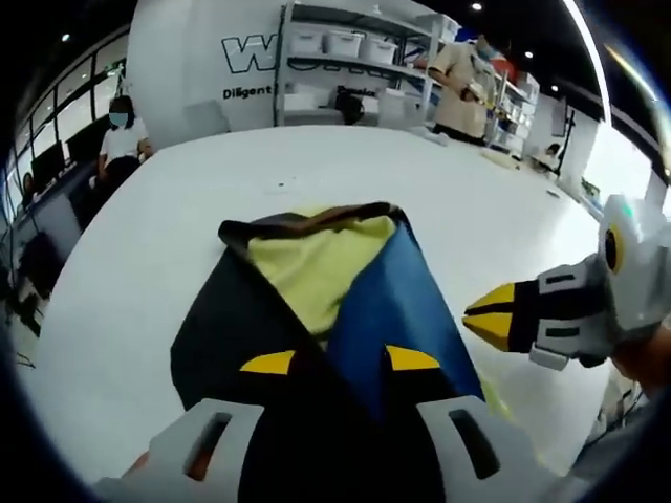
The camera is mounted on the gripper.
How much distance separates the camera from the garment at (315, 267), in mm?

Roughly 220 mm.

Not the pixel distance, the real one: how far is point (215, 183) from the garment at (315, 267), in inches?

It's about 11.7 in.

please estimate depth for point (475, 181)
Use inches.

Approximately 20.7 in.

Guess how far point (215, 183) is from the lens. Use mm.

The camera is 365 mm from point (215, 183).

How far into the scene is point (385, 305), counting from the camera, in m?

Somewhere near 0.165 m.

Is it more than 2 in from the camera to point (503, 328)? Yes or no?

Yes

